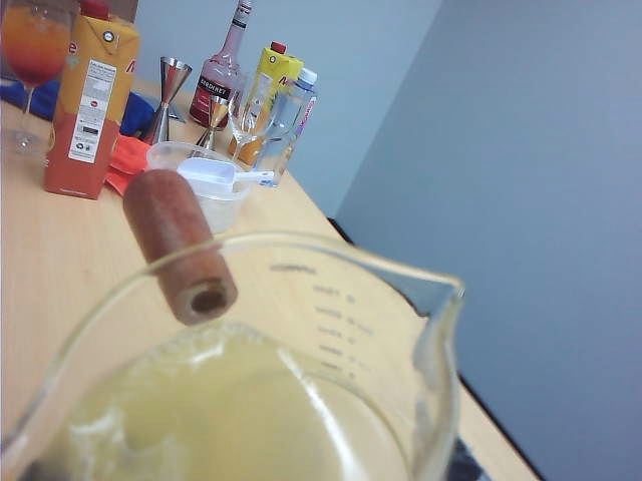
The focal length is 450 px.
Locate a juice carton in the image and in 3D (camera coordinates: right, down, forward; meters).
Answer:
[88,100], at (-0.288, -0.167, 0.554)

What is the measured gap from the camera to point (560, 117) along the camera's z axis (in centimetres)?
161.0

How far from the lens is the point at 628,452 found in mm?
1325

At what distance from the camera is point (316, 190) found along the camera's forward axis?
2501 mm

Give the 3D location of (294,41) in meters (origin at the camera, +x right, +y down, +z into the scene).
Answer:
(-0.137, -0.836, 1.935)

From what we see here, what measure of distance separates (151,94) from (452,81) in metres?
1.40

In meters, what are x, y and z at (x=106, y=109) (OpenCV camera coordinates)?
(-0.273, -0.161, 0.569)

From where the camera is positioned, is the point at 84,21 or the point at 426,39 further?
the point at 426,39

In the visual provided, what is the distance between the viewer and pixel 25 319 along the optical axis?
425mm

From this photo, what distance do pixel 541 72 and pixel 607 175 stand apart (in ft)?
1.59

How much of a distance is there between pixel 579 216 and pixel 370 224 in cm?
109.3

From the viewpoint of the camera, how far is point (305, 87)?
0.85 metres

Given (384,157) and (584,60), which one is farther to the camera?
(384,157)

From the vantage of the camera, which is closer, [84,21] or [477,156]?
[84,21]

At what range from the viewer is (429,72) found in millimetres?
2157

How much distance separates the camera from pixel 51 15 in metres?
0.58

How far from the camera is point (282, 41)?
6.274 feet

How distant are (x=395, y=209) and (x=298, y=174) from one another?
0.54 m
